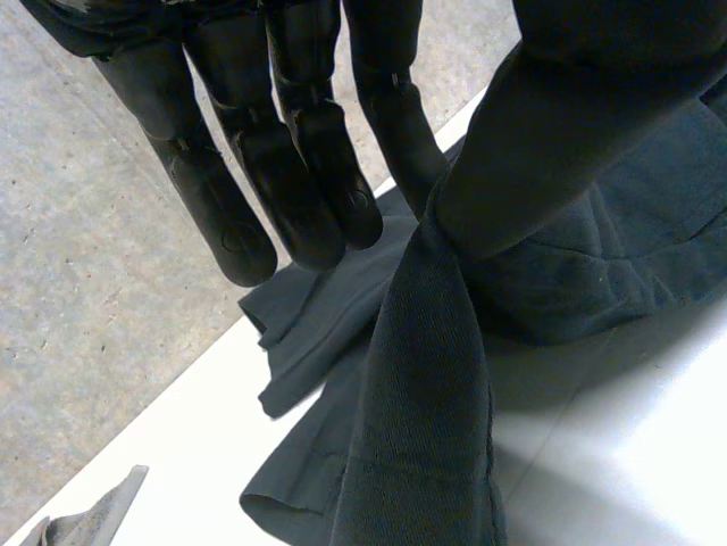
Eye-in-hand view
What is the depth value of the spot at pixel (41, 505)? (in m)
0.561 meters.

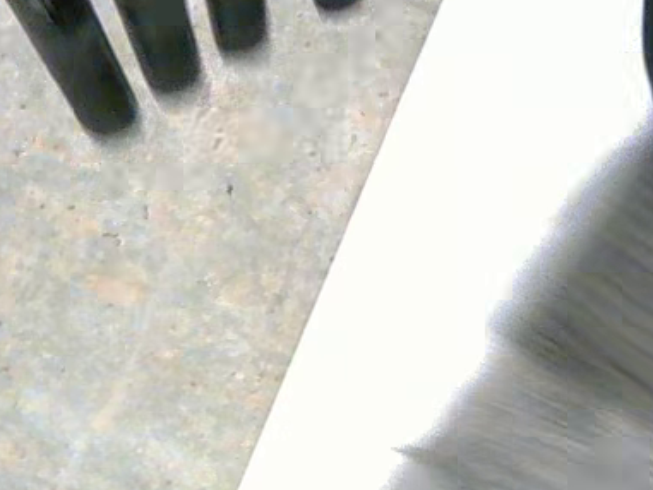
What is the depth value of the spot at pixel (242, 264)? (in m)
0.541 meters.

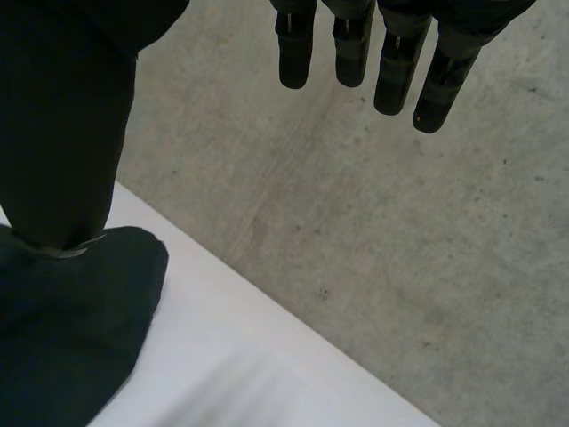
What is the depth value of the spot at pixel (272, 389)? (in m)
0.451 meters.

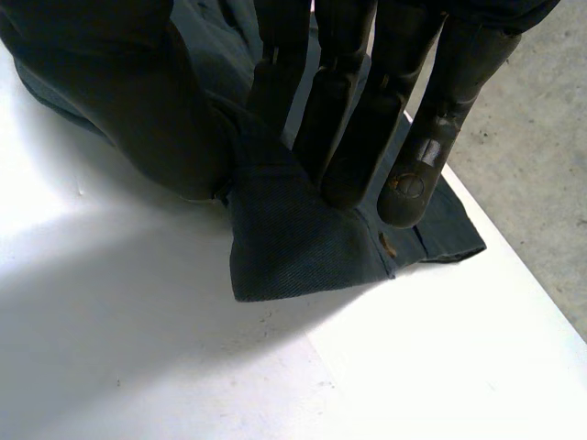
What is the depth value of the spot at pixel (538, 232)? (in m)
0.599 meters.

